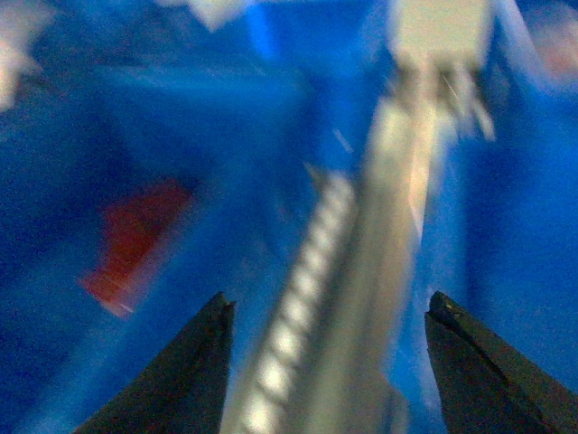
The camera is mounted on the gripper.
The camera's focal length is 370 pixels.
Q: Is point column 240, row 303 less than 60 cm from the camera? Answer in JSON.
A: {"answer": true}
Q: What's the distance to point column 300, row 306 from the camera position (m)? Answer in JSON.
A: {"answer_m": 0.387}
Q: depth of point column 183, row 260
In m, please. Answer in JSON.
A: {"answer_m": 0.241}
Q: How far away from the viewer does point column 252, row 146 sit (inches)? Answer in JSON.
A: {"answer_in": 12.3}
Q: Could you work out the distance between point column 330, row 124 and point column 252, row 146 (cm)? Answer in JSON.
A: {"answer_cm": 21.4}
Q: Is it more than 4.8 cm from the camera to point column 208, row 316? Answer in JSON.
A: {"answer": true}
